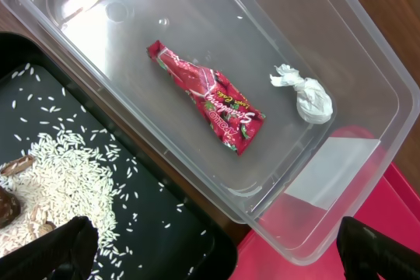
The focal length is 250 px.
Prompt: With respect to the gripper, is the crumpled white tissue at x=310, y=99 located on the left or on the right? Tell me briefly.
Response: My answer: right.

Prompt: Does the TCP fall short of the crumpled white tissue at x=310, y=99 after 13 centimeters along its heading? (yes/no)
Response: yes

Prompt: how much further does the gripper need to advance to be level with the red snack wrapper at x=209, y=97
Measure in cm. Tell me briefly.
Response: 17.6 centimeters.

Prompt: how much left or right till im lined up with the red snack wrapper at x=209, y=97
Measure in cm. Tell me briefly.
Response: 0.7 centimeters to the left, roughly.

